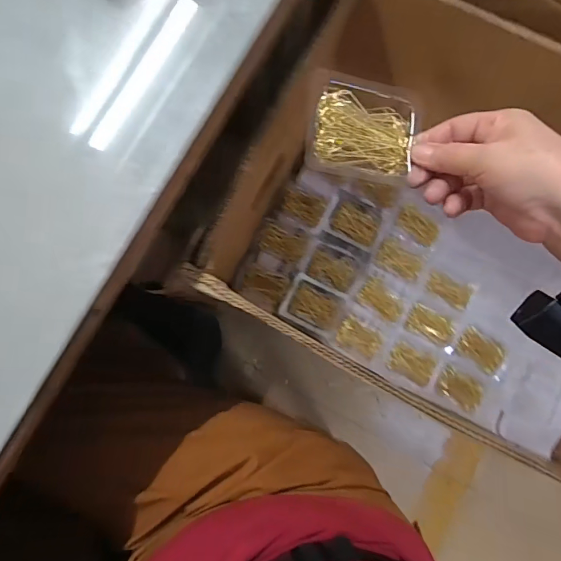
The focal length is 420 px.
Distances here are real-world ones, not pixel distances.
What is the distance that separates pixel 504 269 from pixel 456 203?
42.7cm

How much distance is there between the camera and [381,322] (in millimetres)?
679

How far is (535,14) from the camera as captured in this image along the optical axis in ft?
2.627

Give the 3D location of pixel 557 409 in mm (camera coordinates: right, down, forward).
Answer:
(442, 206, 670)

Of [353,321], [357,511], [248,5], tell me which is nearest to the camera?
[248,5]

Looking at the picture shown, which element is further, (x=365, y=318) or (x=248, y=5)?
(x=365, y=318)

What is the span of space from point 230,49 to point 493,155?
0.191 metres

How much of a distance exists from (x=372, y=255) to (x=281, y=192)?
0.592 feet

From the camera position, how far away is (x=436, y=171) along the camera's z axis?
0.996 feet

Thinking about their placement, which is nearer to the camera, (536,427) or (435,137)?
(435,137)

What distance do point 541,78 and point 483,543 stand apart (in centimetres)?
103.3

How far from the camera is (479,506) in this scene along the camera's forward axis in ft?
3.377

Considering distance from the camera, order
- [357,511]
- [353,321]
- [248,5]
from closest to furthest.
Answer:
[248,5] < [357,511] < [353,321]

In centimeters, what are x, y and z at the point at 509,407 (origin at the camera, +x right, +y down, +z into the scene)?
(36.9, 20.4, 67.5)

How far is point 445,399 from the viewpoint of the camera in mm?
653

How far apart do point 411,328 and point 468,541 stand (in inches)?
28.10

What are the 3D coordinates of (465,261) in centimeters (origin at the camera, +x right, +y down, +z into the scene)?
(30.8, -3.2, 69.6)

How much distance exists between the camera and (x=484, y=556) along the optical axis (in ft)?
3.302

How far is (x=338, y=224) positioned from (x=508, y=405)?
0.399 m

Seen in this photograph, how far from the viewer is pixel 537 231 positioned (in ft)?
0.887

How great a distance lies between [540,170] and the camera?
0.251 m

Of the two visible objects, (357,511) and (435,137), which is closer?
(435,137)

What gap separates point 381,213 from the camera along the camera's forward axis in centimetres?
69.0
